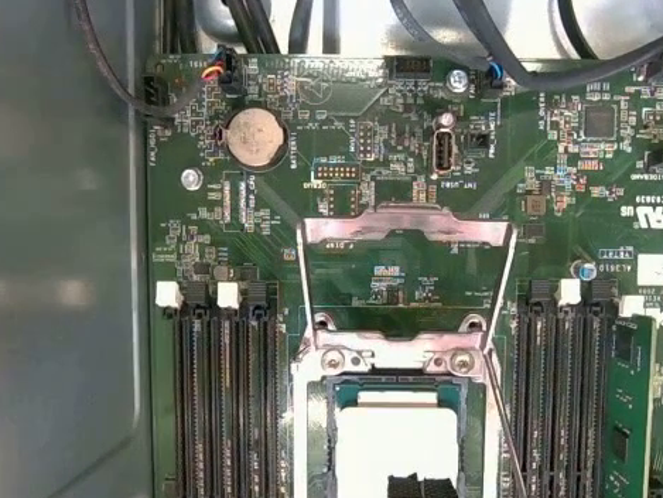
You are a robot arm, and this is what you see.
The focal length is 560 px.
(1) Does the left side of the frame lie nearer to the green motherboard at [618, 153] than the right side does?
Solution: No.
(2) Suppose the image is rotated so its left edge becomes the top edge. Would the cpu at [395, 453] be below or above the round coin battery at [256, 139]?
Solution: Below.
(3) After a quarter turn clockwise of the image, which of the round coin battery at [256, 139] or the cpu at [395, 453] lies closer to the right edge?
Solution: The round coin battery.
